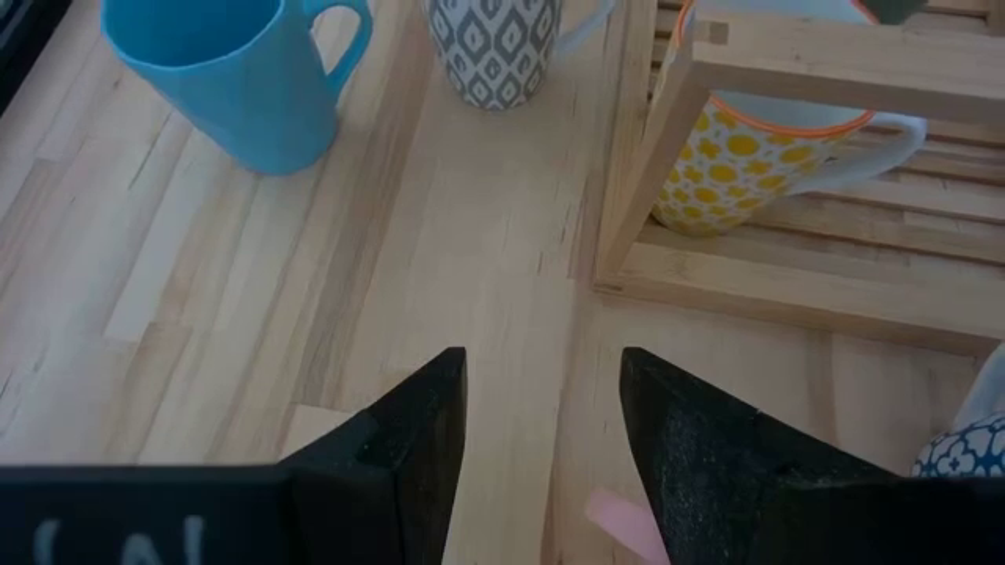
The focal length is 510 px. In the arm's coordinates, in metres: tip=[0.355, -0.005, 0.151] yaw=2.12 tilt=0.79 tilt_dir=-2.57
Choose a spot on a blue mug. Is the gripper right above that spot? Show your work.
Blue mug: at (214, 76)
Where the gripper would land: (535, 461)
Offset right in the picture ≈ -0.145 m
Offset up in the picture ≈ 0.154 m
Picture right, in the arm's axes = (cos(yaw), sin(yaw)) = (cos(2.12), sin(2.12)) = (-0.522, 0.853)
Picture up, in the arm's axes = (-sin(yaw), cos(yaw)) = (-0.853, -0.522)
Move = offset right × picture right + offset up × picture up = -0.145 × (-0.522, 0.853) + 0.154 × (-0.853, -0.522) = (-0.056, -0.204) m
Target = tip + move = (0.355, -0.005) + (-0.056, -0.204) = (0.299, -0.209) m
Length of the move = √((-0.056)² + (-0.204)²) = 0.212 m
Lined up (within 0.02 m)? 0.212 ≥ 0.02, so no
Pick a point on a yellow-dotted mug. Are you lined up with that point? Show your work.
Yellow-dotted mug: at (762, 142)
Where the gripper would land: (535, 461)
Offset right in the picture ≈ 0.085 m
Offset up in the picture ≈ 0.102 m
Picture right, in the arm's axes = (cos(yaw), sin(yaw)) = (cos(2.12), sin(2.12)) = (-0.522, 0.853)
Picture up, in the arm's axes = (-sin(yaw), cos(yaw)) = (-0.853, -0.522)
Move = offset right × picture right + offset up × picture up = 0.085 × (-0.522, 0.853) + 0.102 × (-0.853, -0.522) = (-0.131, 0.019) m
Target = tip + move = (0.355, -0.005) + (-0.131, 0.019) = (0.224, 0.014) m
Length of the move = √((-0.131)² + 0.019²) = 0.132 m
Lined up (within 0.02 m)? 0.132 ≥ 0.02, so no
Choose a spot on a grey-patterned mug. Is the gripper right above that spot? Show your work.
Grey-patterned mug: at (497, 38)
Where the gripper would land: (535, 461)
Offset right in the picture ≈ -0.018 m
Offset up in the picture ≈ 0.206 m
Picture right, in the arm's axes = (cos(yaw), sin(yaw)) = (cos(2.12), sin(2.12)) = (-0.522, 0.853)
Picture up, in the arm's axes = (-sin(yaw), cos(yaw)) = (-0.853, -0.522)
Move = offset right × picture right + offset up × picture up = -0.018 × (-0.522, 0.853) + 0.206 × (-0.853, -0.522) = (-0.166, -0.123) m
Target = tip + move = (0.355, -0.005) + (-0.166, -0.123) = (0.189, -0.128) m
Length of the move = √((-0.166)² + (-0.123)²) = 0.207 m
Lined up (within 0.02 m)? 0.207 ≥ 0.02, so no
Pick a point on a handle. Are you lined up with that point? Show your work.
Handle: at (877, 159)
Where the gripper would land: (535, 461)
Offset right in the picture ≈ 0.144 m
Offset up in the picture ≈ 0.111 m
Picture right, in the arm's axes = (cos(yaw), sin(yaw)) = (cos(2.12), sin(2.12)) = (-0.522, 0.853)
Picture up, in the arm's axes = (-sin(yaw), cos(yaw)) = (-0.853, -0.522)
Move = offset right × picture right + offset up × picture up = 0.144 × (-0.522, 0.853) + 0.111 × (-0.853, -0.522) = (-0.170, 0.065) m
Target = tip + move = (0.355, -0.005) + (-0.170, 0.065) = (0.185, 0.060) m
Length of the move = √((-0.170)² + 0.065²) = 0.182 m
Lined up (within 0.02 m)? 0.182 ≥ 0.02, so no
